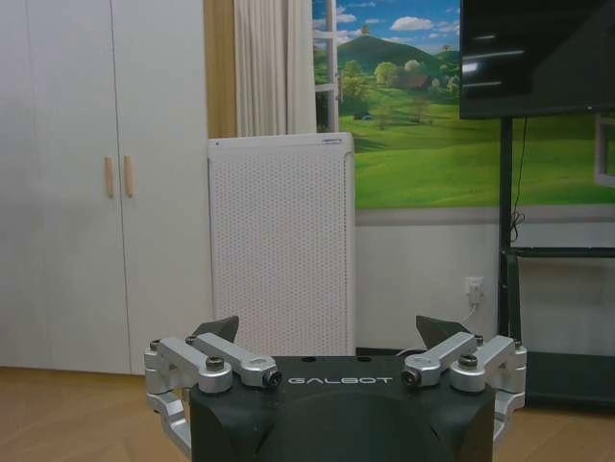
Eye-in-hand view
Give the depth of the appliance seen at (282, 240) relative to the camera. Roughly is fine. 142 centimeters
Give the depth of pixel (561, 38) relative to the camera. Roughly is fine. 146 centimeters
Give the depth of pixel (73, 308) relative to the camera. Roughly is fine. 166 centimeters
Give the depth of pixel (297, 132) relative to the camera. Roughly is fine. 173 centimeters
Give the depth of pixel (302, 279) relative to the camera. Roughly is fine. 142 centimeters
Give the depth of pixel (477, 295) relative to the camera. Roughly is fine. 180 centimeters
